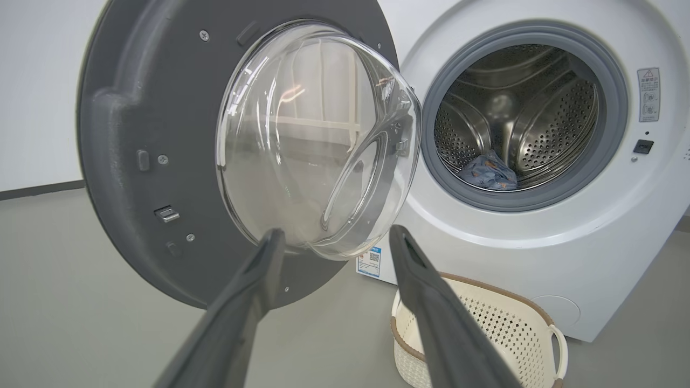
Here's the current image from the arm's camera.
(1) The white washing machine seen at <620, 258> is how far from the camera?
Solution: 439 mm
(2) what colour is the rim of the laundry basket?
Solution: Brown
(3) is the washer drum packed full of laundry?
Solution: No, it's mostly empty
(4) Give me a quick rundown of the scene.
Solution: A front-loading washer stands with its door swung wide open and a bit of fabric in the metal drum. A basket with holes in its sides sits on the floor in front, and two dark gripper fingers reach in from the bottom of the frame.
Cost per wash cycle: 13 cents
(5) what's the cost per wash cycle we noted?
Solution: It's 13 cents per wash cycle.
